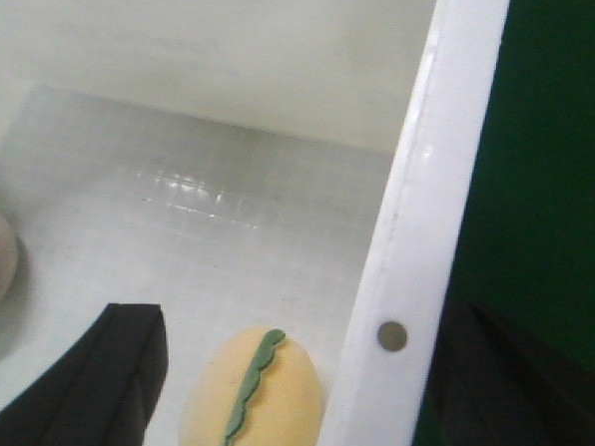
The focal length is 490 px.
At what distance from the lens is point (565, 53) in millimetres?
345

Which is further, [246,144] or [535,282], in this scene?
[246,144]

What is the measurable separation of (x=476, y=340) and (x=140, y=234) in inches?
11.83

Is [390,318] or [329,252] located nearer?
[390,318]

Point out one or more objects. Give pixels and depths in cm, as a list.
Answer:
- green leaf [238,414]: 25.9 cm

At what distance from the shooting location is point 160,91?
0.355 meters

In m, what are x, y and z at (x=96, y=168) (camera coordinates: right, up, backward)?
(-0.157, 0.043, -0.382)

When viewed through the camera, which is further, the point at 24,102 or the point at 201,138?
the point at 24,102

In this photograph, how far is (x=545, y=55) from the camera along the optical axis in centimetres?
34.8

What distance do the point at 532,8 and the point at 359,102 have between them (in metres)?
0.181

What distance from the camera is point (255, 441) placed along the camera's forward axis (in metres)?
0.256

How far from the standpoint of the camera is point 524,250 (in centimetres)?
31.6

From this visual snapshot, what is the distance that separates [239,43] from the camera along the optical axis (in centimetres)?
26.2

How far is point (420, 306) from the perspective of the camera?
10.6 cm

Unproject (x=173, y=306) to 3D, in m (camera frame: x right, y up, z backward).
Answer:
(-0.085, -0.057, -0.337)

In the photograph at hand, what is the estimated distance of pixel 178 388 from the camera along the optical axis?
1.053ft

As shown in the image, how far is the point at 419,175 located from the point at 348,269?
0.685ft

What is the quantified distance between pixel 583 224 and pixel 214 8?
25.5cm
